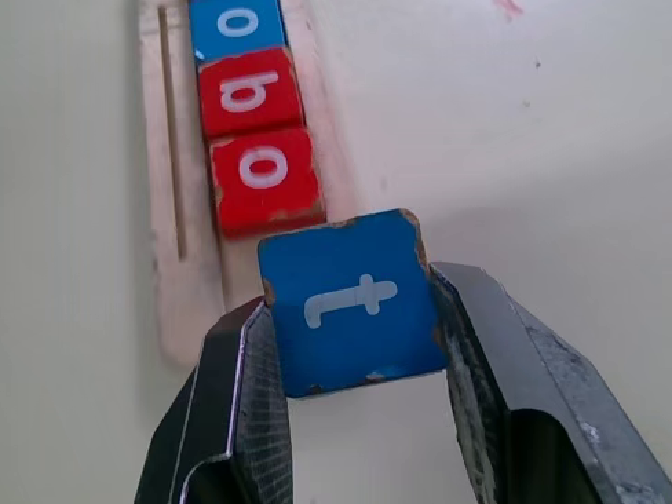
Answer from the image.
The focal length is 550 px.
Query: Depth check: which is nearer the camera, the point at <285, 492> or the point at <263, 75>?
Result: point at <285, 492>
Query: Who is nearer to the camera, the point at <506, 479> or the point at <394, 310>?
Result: point at <506, 479>
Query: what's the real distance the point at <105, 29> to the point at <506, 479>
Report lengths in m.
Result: 0.198
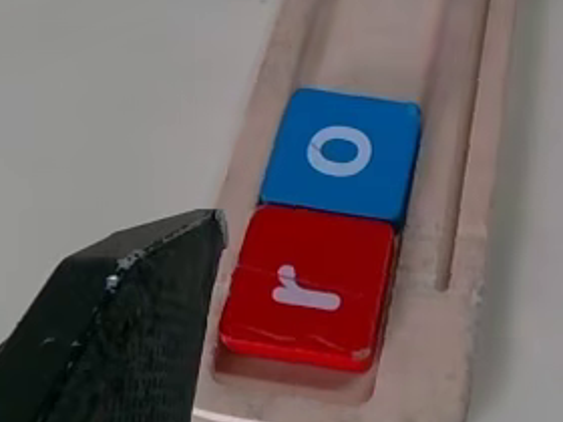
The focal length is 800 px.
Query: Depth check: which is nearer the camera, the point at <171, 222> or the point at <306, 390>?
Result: point at <171, 222>
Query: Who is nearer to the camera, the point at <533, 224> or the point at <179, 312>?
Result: point at <179, 312>
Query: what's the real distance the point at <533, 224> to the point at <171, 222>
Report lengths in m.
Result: 0.102
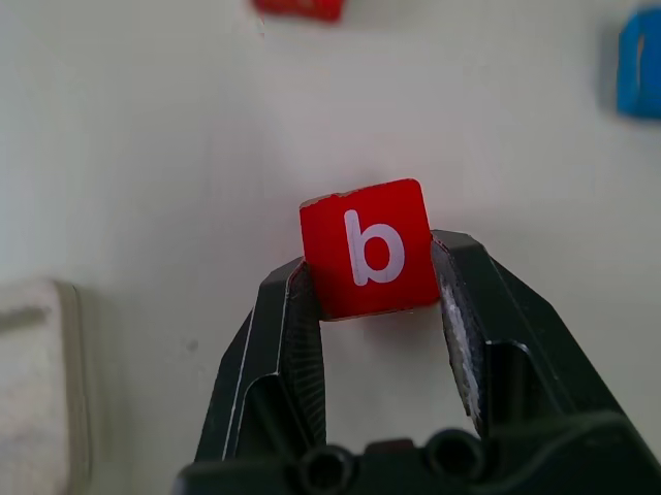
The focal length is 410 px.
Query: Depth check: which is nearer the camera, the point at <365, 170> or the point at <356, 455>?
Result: point at <356, 455>
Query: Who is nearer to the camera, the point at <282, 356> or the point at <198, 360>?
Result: point at <282, 356>
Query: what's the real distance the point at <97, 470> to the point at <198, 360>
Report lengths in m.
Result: 0.037
